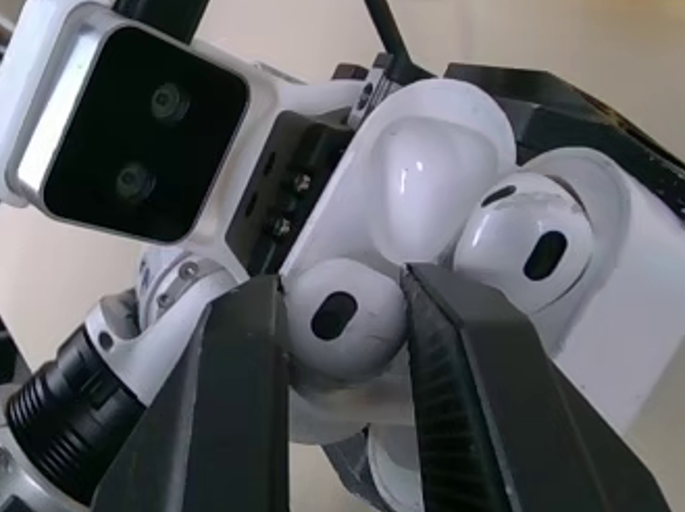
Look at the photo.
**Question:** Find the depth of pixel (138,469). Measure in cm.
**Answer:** 7 centimeters

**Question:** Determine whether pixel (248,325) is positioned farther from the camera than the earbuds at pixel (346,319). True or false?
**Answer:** false

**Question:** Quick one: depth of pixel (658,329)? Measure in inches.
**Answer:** 5 inches

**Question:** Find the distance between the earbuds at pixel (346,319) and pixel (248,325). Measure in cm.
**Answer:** 2 centimeters

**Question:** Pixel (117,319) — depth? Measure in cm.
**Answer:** 28 centimeters

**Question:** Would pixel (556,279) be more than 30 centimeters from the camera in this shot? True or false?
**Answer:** false

